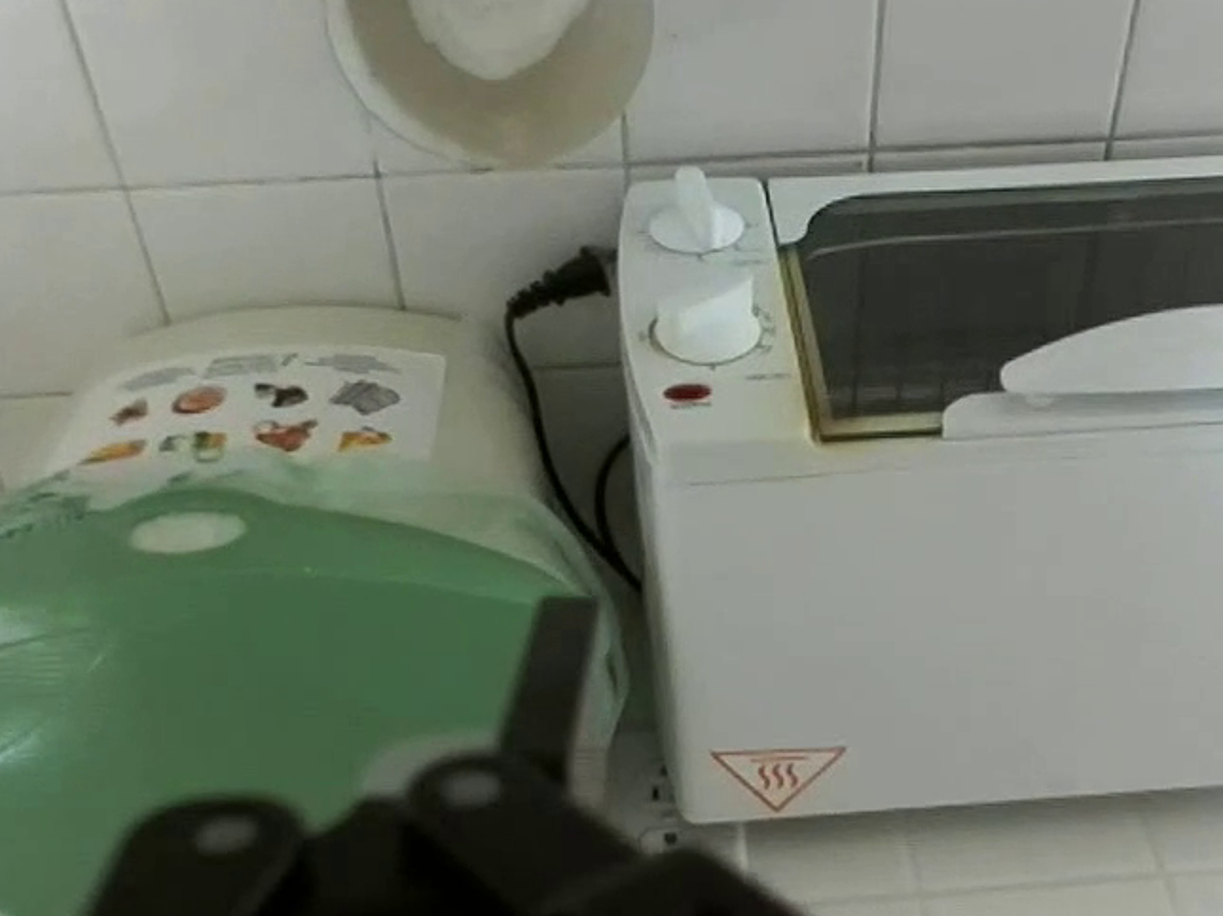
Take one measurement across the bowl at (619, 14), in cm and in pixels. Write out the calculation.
True span ≈ 12.3 cm
Edges: (325, 4), (653, 4)
Span in pixels = 653 - 325 = 328 px
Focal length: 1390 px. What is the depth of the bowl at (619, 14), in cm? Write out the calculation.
Depth = focal length * true span / span in pixels = 1390 * 12.3 / 328 = 52.1 cm
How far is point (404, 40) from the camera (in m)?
0.541
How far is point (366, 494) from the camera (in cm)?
51.2
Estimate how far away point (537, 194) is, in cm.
61.9
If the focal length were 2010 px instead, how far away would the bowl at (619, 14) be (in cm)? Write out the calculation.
Depth = focal length * true span / span in pixels = 2010 * 12.3 / 328 = 75.4 cm
